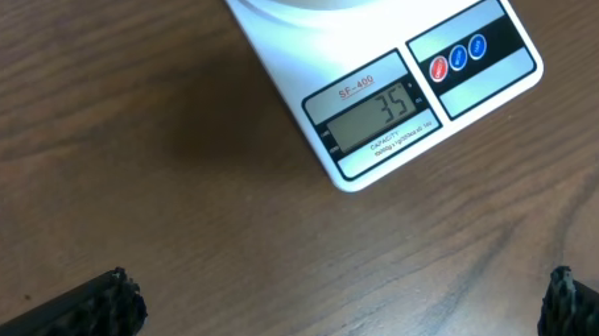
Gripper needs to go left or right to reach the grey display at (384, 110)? right
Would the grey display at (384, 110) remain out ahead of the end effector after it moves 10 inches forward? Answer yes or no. no
